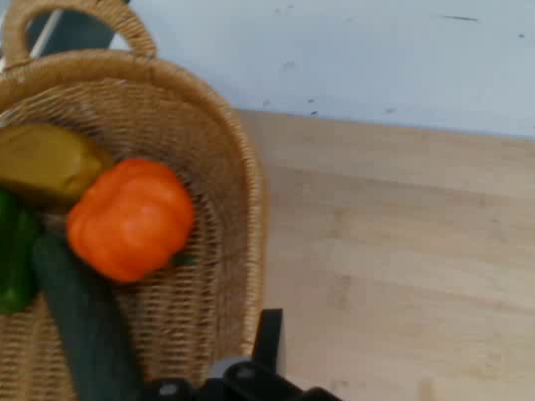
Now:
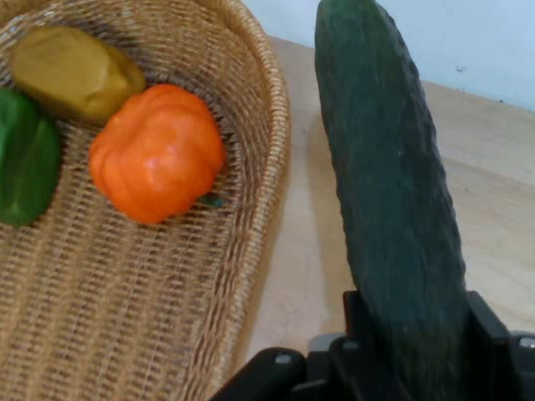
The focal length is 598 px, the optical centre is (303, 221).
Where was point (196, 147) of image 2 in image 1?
[180, 206]
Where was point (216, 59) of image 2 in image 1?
[177, 132]
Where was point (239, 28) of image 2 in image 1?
[197, 99]
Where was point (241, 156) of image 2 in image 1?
[216, 212]
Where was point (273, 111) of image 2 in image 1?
[245, 160]
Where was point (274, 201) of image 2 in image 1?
[262, 238]
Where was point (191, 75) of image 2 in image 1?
[154, 151]
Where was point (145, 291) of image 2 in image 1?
[149, 348]
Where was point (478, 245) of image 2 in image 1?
[439, 249]
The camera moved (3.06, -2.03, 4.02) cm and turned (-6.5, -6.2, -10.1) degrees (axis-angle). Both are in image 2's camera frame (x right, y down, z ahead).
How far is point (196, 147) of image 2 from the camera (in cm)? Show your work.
In image 1: (180, 206)
Lens distortion: small
With the camera's turn undone = (180, 206) rotated by (6.5, 6.2, 10.1) degrees = (255, 123)
Disparity in x = 255 - 196 = 59 px
Pixels from centre = 255 - 303 = -48 px
Depth = (focal length * move right - pixels from centre * move ahead) / disparity = (598 * 3.06 - (-48) * 4.02) / 59 = (1829.88 - (-192.96)) / 59 = 2022.84 / 59 = 34.3 cm
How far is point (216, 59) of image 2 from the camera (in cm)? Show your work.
In image 1: (177, 132)
Lens distortion: small
With the camera's turn undone = (177, 132) rotated by (6.5, 6.2, 10.1) degrees = (264, 48)
Disparity in x = 264 - 216 = 48 px
Pixels from centre = 264 - 303 = -39 px
Depth = (focal length * move right - pixels from centre * move ahead) / disparity = (598 * 3.06 - (-39) * 4.02) / 48 = (1829.88 - (-156.78)) / 48 = 1986.66 / 48 = 41.4 cm
